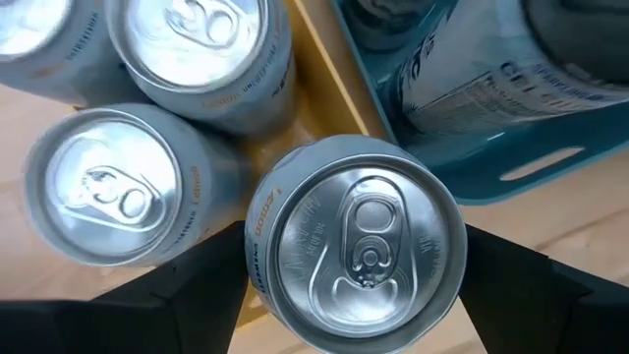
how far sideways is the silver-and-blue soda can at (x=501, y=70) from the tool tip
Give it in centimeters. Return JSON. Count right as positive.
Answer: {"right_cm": 4.4}
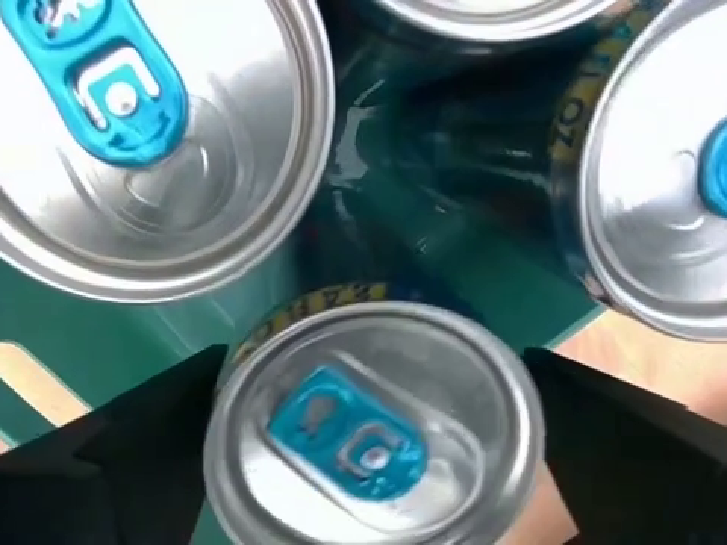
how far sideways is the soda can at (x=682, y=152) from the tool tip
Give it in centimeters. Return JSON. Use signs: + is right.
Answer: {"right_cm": 3.7}
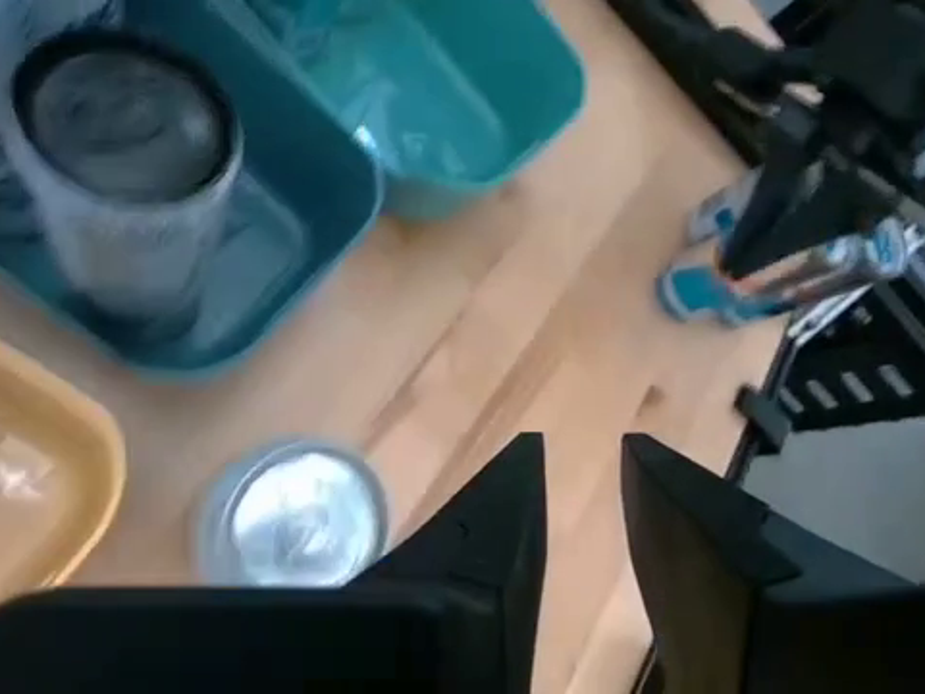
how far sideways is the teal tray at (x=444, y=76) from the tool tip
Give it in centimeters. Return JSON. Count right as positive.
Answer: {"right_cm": -6.5}
